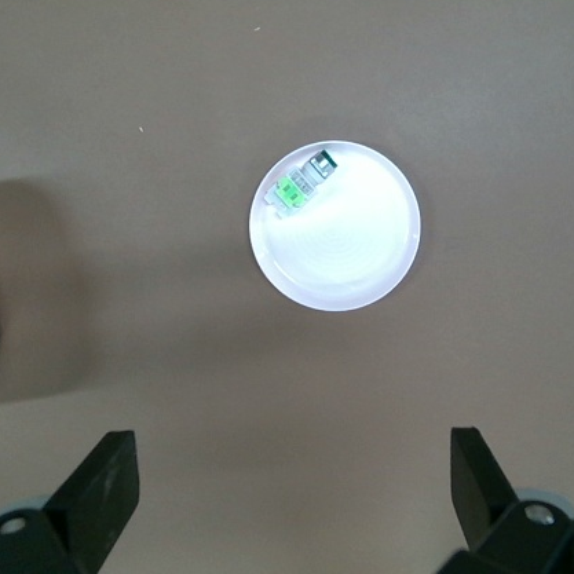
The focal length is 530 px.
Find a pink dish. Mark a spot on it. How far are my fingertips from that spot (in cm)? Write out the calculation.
Where the fingertips would meet: at (294, 439), depth ≈ 16.4 cm
Pink dish: at (354, 264), depth ≈ 59.0 cm
Ahead = object depth - fingertip depth = 59.0 - 16.4 = 42.6 cm
Right of the fingertips ≈ 3.8 cm
Down from the fingertips ≈ -3.9 cm
Total distance = √(ahead² + right² + down²) = √(42.6² + 3.8² + (-3.9)²) = 42.9 cm
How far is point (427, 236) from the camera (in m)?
0.587
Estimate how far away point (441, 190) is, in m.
0.580
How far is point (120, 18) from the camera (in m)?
0.571
